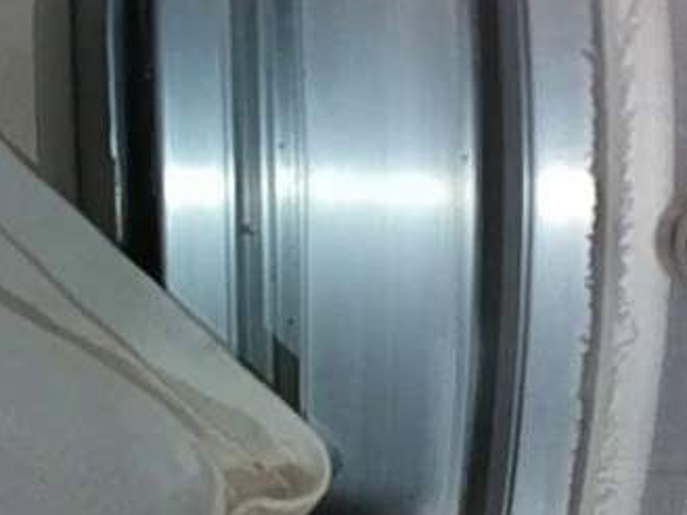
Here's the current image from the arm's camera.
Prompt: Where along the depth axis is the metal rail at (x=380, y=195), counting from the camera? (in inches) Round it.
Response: I'd say 4 in.

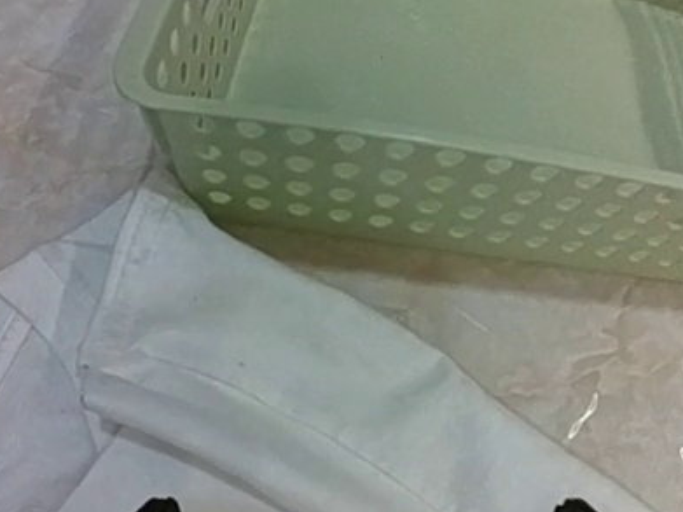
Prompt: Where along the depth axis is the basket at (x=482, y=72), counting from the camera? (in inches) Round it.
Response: I'd say 11 in.

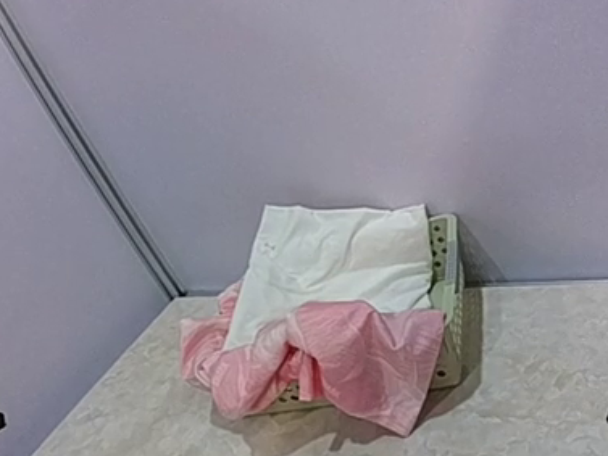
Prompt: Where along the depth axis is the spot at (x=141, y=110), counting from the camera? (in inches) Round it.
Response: I'd say 32 in.

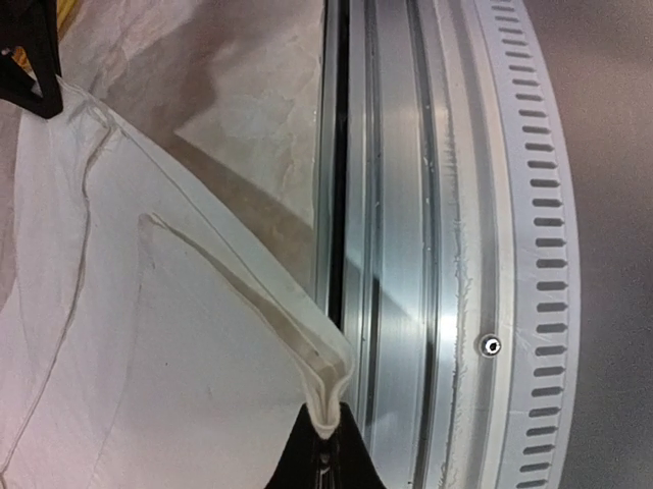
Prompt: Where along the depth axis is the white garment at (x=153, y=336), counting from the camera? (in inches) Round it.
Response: I'd say 7 in.

